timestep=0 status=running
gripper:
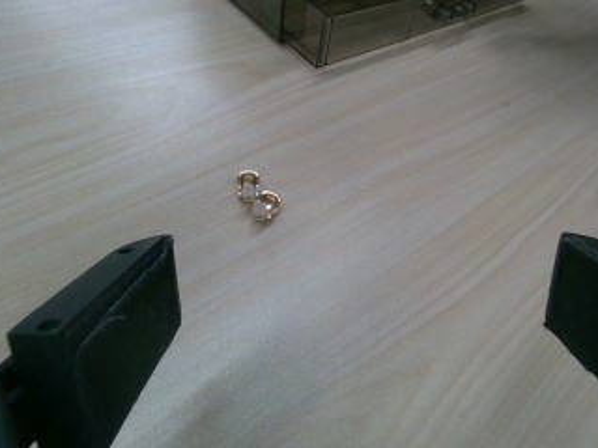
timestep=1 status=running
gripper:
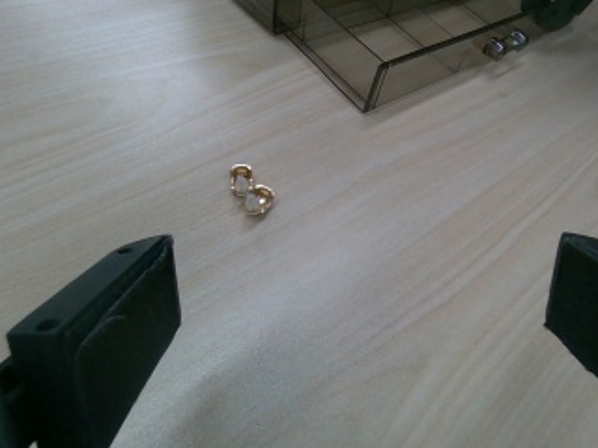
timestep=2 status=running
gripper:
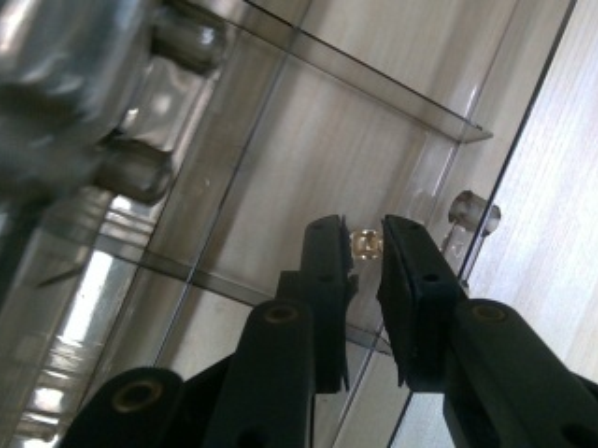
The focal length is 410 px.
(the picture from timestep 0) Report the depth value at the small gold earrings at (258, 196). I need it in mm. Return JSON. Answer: {"value_mm": 177}
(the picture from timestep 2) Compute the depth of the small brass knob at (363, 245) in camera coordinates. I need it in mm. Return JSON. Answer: {"value_mm": 121}
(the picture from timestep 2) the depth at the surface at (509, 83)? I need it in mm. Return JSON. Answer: {"value_mm": 137}
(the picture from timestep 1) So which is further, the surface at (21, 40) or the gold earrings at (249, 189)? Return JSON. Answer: {"value": "surface at (21, 40)"}
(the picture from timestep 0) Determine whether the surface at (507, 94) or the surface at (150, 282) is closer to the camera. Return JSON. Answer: {"value": "surface at (150, 282)"}
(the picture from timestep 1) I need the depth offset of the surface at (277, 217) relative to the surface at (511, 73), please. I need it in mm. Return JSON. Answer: {"value_mm": -84}
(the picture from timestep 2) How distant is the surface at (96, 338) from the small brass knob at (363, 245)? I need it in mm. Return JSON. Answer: {"value_mm": 84}
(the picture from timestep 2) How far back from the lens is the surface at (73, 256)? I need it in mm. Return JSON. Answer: {"value_mm": 79}
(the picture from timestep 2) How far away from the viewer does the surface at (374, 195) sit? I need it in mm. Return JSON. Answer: {"value_mm": 133}
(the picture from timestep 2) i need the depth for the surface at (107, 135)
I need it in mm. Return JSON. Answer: {"value_mm": 68}
